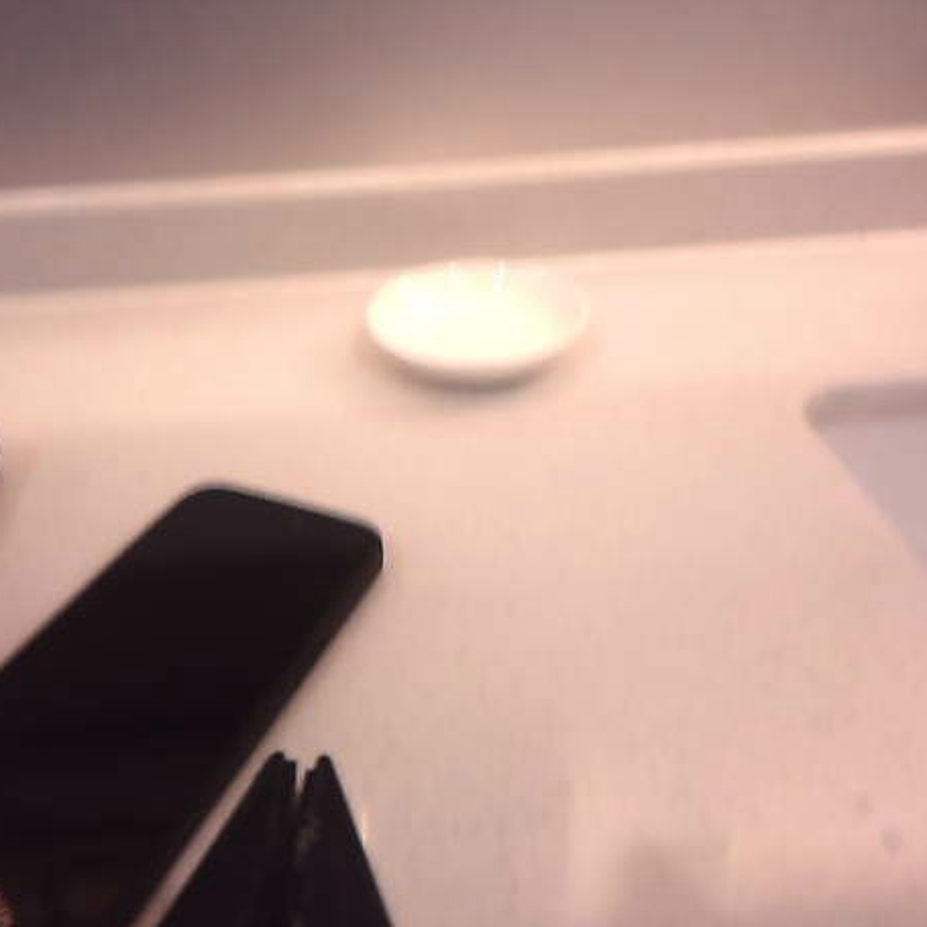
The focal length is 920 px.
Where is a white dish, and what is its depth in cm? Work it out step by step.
Location: (457, 320)
Edge pixels: (367, 321), (587, 321)
Size in pixels = 587 - 367 = 220 px
True size ≈ 10.1 cm
Distance = focal length × true size / size in pixels = 920 × 10.1 / 220 = 42.2 cm
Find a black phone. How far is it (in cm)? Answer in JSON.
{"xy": [45, 809], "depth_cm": 22.9}
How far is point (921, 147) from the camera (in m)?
0.503
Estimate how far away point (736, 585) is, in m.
0.299
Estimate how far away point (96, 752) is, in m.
0.242
